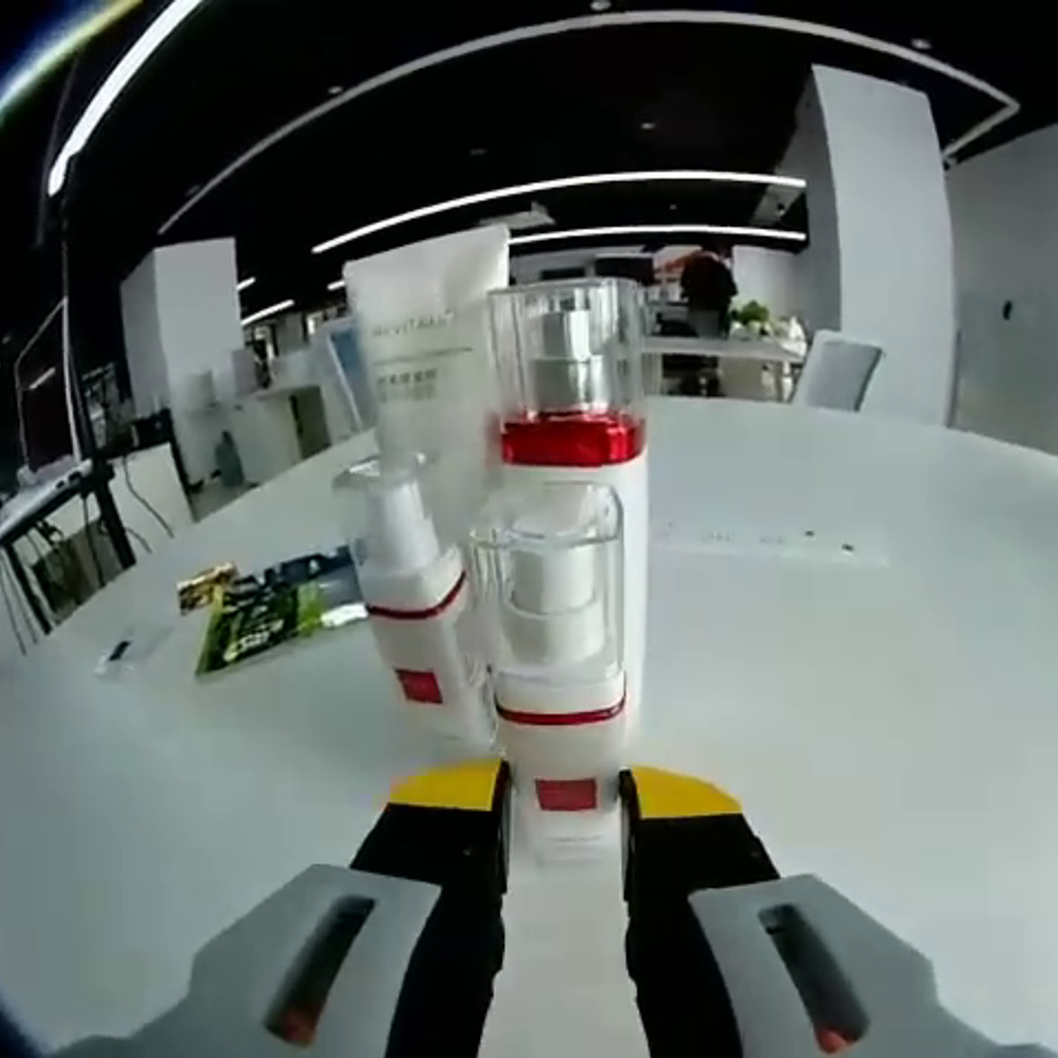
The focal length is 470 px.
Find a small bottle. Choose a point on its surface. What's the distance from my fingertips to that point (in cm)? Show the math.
Where the fingertips would meet: at (599, 743), depth ≈ 12.8 cm
Small bottle: at (547, 538), depth ≈ 8.0 cm
Forward = object depth − fingertip depth = 8.0 − 12.8 = -4.8 cm
Right of the fingertips ≈ -1.4 cm
Down from the fingertips ≈ -5.8 cm
Straight-line distance = √(forward² + right² + down²) = √((-4.8)² + (-1.4)² + (-5.8)²) = 7.7 cm
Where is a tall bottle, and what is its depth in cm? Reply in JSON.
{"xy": [567, 340], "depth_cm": 11.3}
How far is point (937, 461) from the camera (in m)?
0.473
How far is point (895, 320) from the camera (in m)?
1.769
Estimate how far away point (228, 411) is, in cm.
290.4
